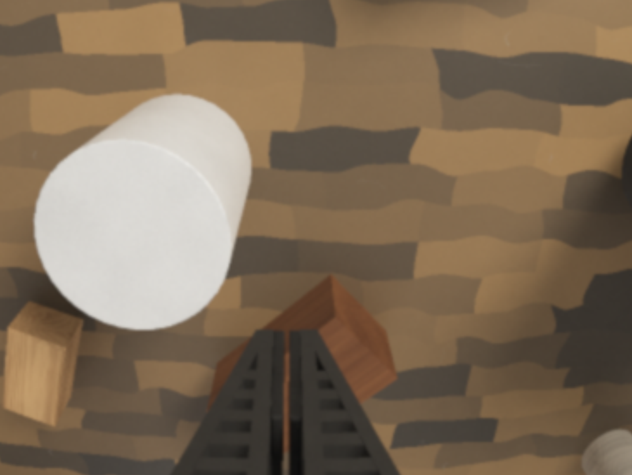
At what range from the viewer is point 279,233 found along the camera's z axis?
21.9 cm

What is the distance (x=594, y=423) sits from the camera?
0.864ft

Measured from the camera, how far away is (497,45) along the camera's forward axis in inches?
7.65

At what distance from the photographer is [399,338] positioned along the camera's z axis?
0.784 ft

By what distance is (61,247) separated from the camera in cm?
14.4

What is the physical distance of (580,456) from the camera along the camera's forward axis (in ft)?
0.892

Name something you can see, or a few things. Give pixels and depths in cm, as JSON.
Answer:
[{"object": "block", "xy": [40, 363], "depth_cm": 21.2}, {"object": "cylinder", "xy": [146, 214], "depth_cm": 14.2}]

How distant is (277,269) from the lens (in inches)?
8.87

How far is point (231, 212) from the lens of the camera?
0.151 meters
